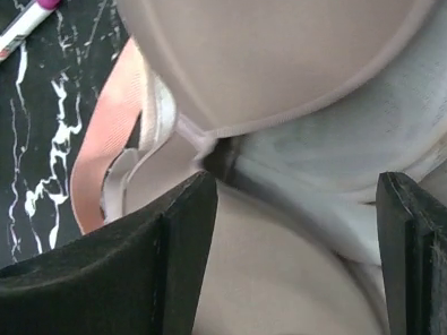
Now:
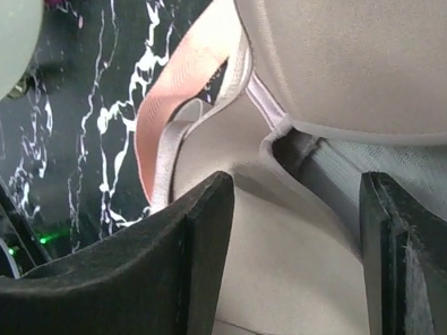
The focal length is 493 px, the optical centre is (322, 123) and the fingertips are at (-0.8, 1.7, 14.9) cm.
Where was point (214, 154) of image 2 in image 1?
[155, 187]
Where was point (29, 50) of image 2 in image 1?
out of view
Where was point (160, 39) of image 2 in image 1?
[70, 110]
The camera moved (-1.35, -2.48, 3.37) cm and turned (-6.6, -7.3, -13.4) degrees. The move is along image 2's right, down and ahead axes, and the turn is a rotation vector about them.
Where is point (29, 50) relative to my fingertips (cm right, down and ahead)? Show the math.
In image 1: out of view, so can't triangulate
Depth by eye ≈ 32.4 cm
Right of the camera ≈ -19.4 cm
Down from the camera ≈ -4.9 cm
Offset = (right, down, depth) - fingertips = (-19.4, -4.9, 32.4) - (-0.8, 1.7, 14.9) = (-18.6, -6.6, 17.5) cm
Would closing now pinch that exact spot? no
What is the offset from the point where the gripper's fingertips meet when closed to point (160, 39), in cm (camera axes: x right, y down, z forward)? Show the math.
In image 1: (70, 110)
Lens distortion: small
Corrected for the turn = (70, 110) rotated by (6.6, 7.3, 13.4) degrees = (157, 6)
Disparity in y = 6 - 39 = -33 px
Pixels from centre = 6 - 123 = -117 px
Depth = (focal length * move down - pixels from centre * move ahead) / disparity = (493 * (-2.48) - (-117) * 3.37) / (-33) = (-1222.64 - (-394.29)) / (-33) = -828.35 / (-33) = 25.1 cm
Right of the camera = (x - centre x) * depth / focal length = (160 - 322) * 25.1 / 493 = -8.2 cm
Down from the camera = (y - centre y) * depth / focal length = (39 - 123) * 25.1 / 493 = -4.3 cm
Offset = (right, down, depth) - fingertips = (-8.2, -4.3, 25.1) - (-0.8, 1.7, 14.9) = (-7.4, -6.0, 10.2) cm
Would closing now pinch that exact spot? no
